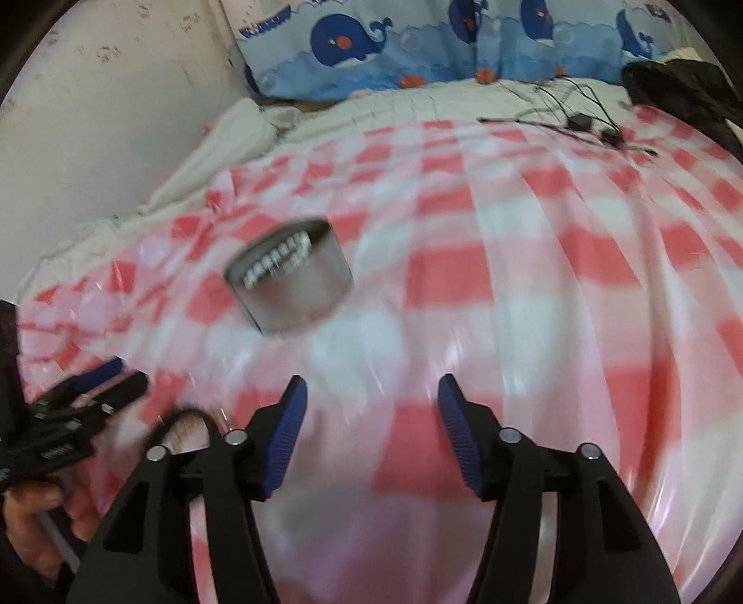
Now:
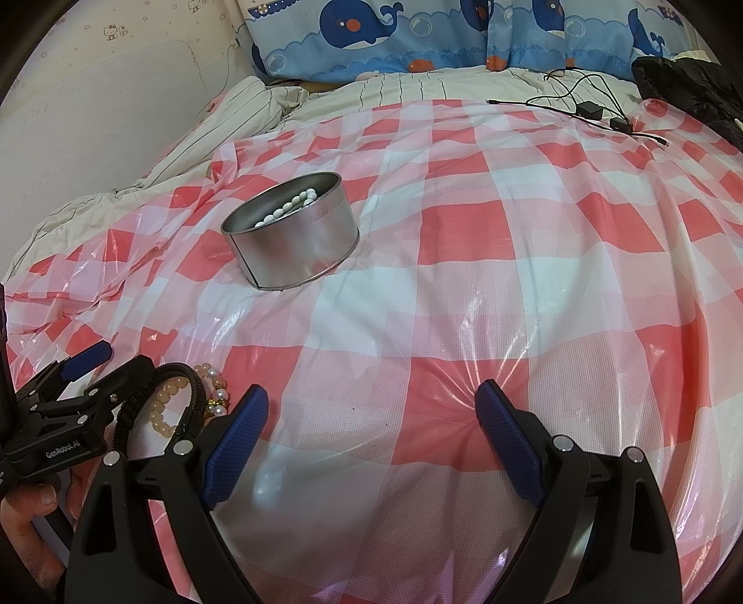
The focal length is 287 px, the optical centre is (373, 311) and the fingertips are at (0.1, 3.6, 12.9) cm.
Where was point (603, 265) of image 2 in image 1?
[579, 306]
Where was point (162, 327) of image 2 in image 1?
[174, 368]
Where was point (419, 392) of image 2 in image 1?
[401, 432]
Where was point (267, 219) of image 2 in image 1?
[265, 262]
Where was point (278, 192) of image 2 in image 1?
[275, 236]
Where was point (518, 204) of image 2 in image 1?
[499, 243]
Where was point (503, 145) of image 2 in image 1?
[490, 174]
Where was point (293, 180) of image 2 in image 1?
[288, 225]
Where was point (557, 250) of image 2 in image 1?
[535, 291]
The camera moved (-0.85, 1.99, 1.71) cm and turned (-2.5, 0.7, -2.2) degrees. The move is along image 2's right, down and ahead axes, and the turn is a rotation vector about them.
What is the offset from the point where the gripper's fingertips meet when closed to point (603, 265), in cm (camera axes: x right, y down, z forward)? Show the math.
Same point in image 1: (579, 306)
Lens distortion: too large to triangulate
Depth by eye ≈ 11.2 cm
Right of the camera ≈ 12.0 cm
Down from the camera ≈ -2.4 cm
From the fingertips = (right, down, depth) - fingertips = (12.0, -2.4, 11.2) - (0.1, 3.6, 12.9) = (11.9, -6.0, -1.7) cm
Between the fingers? no
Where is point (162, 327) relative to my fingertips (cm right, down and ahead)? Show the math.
Same point in image 1: (174, 368)
Lens distortion: too large to triangulate
Depth by eye ≈ 18.5 cm
Right of the camera ≈ -17.0 cm
Down from the camera ≈ 1.3 cm
From the fingertips = (right, down, depth) - fingertips = (-17.0, 1.3, 18.5) - (0.1, 3.6, 12.9) = (-17.1, -2.3, 5.6) cm
Between the fingers? no
